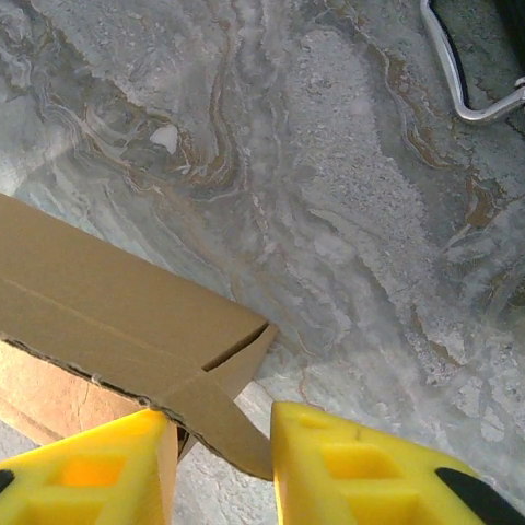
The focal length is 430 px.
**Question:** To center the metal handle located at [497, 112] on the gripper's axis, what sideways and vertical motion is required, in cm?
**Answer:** right 15 cm, up 5 cm

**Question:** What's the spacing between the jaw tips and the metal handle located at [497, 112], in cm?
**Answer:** 24 cm

